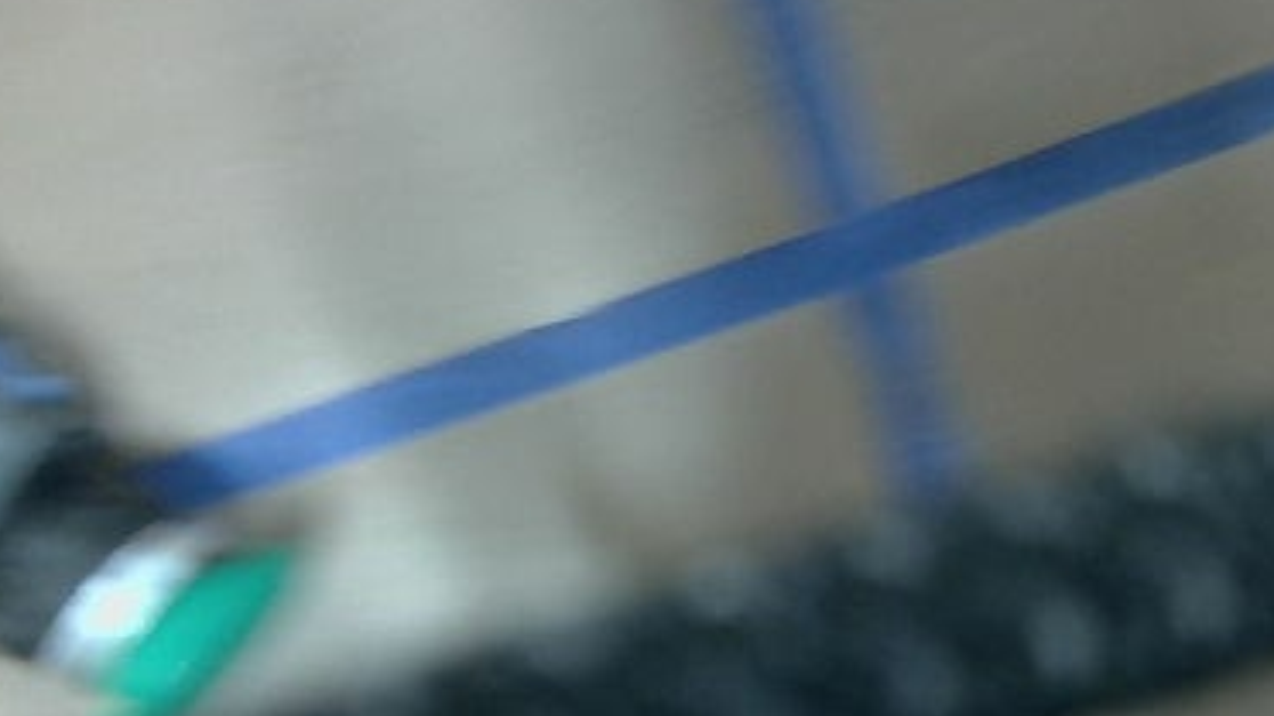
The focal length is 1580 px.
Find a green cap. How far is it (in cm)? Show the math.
Pixel: (217, 614)
Edges: (157, 618), (220, 676)
Span in pixels = sqrt((220 - 157)^2 + (676 - 618)^2) = 86 px
Actual span ≈ 1.4 cm
Depth = focal length * actual span / span in pixels = 1580 * 1.4 / 86 = 25.7 cm
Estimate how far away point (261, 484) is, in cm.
27.0
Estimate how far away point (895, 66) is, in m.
0.27
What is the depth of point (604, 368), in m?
0.27
